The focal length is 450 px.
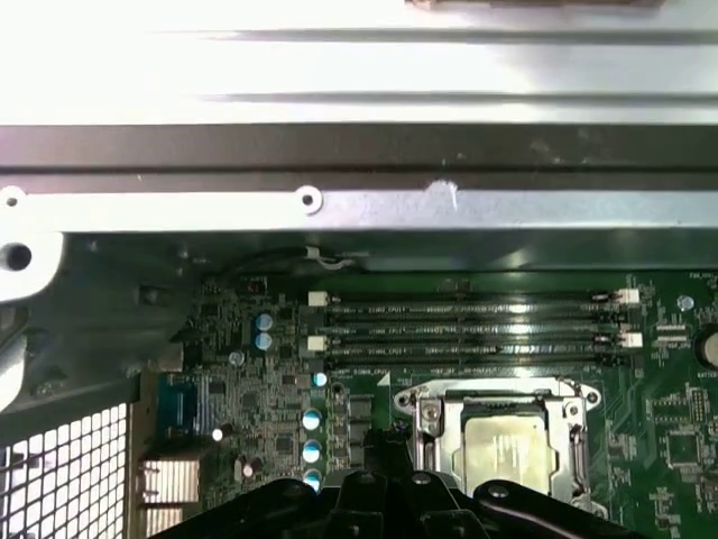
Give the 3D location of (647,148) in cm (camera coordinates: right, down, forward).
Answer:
(5.1, -2.2, 7.7)

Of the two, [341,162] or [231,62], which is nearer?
[341,162]

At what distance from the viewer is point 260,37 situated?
25.8 cm

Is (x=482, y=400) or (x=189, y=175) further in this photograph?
(x=482, y=400)

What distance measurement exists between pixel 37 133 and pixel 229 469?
0.18m

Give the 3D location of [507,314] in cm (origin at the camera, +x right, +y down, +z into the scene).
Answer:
(7.6, 2.0, 22.4)

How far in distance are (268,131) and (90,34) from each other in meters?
0.25

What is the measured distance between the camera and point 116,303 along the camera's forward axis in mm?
123

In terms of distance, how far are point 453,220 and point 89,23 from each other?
0.28m

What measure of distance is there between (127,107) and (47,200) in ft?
0.68

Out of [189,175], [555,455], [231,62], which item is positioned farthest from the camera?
[231,62]

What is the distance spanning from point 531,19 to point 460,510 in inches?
10.95

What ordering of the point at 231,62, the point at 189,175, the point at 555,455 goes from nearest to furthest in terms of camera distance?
the point at 189,175
the point at 555,455
the point at 231,62

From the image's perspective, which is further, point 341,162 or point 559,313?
point 559,313

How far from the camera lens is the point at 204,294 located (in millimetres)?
225

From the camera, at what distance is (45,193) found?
0.07 meters

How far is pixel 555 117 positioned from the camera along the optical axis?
25.8cm

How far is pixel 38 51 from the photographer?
0.824 feet

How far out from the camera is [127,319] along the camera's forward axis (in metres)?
0.13

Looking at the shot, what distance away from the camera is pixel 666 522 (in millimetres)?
216

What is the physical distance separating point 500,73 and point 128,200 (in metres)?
0.25

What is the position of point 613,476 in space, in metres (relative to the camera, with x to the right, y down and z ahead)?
(0.127, 0.100, 0.219)

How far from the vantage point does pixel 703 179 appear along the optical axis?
0.08 m
